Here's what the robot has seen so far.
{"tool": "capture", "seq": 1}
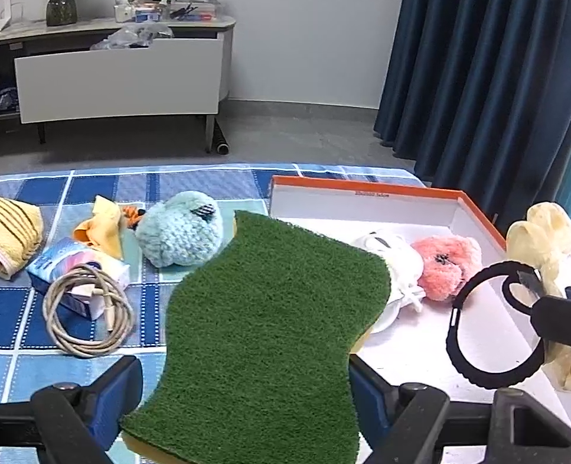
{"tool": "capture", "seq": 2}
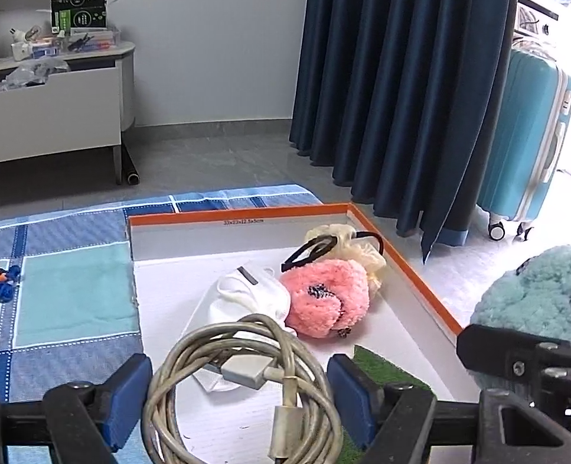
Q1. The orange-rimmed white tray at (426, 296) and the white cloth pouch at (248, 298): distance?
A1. 14.9 cm

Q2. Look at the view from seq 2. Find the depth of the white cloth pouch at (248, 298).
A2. 29.2 cm

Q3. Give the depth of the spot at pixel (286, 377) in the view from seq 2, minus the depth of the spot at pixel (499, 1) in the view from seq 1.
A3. -86.6 cm

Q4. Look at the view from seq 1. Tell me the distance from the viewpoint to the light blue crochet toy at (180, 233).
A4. 34.3 cm

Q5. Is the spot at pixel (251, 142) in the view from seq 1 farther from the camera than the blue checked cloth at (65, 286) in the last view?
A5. Yep

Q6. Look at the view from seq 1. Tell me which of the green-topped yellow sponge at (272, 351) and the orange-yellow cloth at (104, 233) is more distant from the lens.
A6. The orange-yellow cloth

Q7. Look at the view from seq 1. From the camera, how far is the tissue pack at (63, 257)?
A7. 31.5 cm

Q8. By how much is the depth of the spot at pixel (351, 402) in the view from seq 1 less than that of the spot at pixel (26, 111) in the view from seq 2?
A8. 85.2 cm

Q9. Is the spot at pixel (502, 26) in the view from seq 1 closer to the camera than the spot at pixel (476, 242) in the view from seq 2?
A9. Yep

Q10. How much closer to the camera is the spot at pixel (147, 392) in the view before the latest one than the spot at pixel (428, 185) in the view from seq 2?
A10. 90.3 cm

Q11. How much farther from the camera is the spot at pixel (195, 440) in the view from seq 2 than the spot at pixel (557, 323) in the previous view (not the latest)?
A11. 8.7 cm

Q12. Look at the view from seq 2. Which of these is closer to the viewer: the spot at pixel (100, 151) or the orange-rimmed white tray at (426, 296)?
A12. The orange-rimmed white tray at (426, 296)

